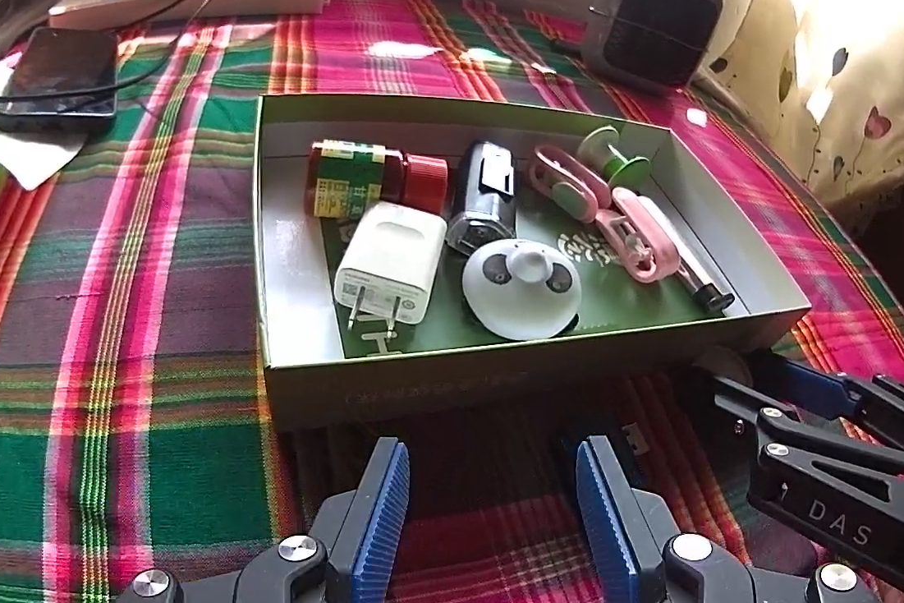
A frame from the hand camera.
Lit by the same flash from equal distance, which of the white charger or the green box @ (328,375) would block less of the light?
The white charger.
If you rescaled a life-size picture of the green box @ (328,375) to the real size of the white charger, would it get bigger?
No.
